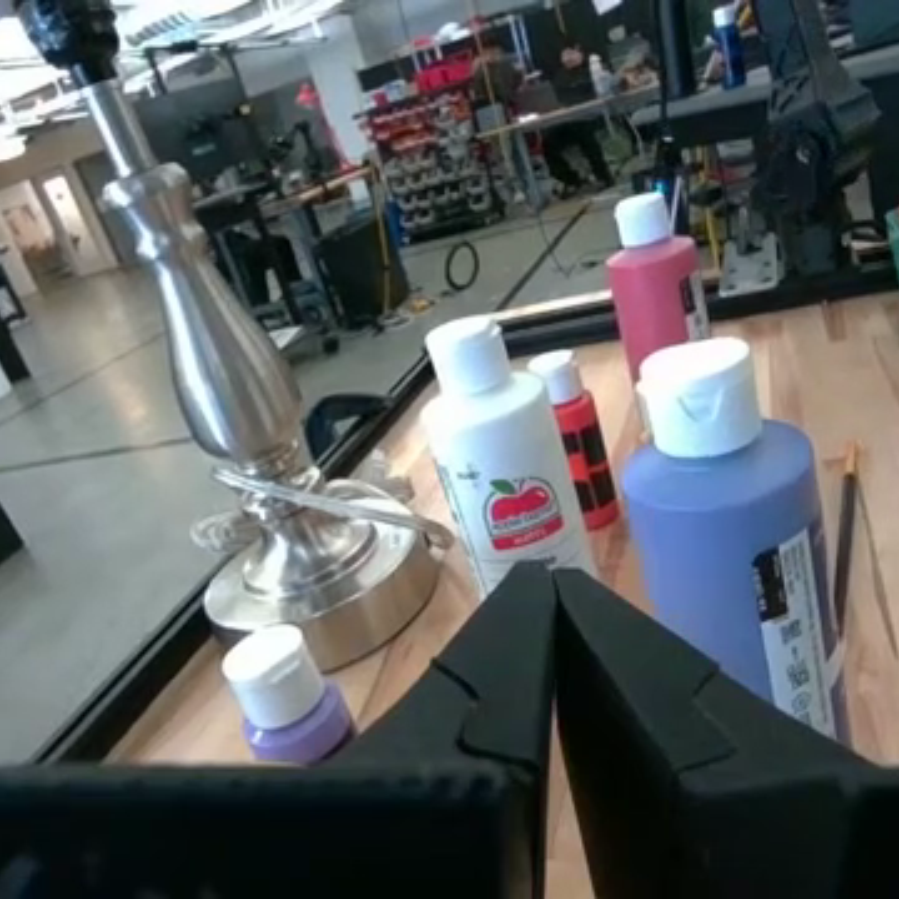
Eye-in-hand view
Operator: How far are the tips of the gripper jaws from the white cap seen at (700,400)?
A: 5.9 centimeters B: 3.0 centimeters C: 11.5 centimeters D: 1.5 centimeters
Robot: C: 11.5 centimeters
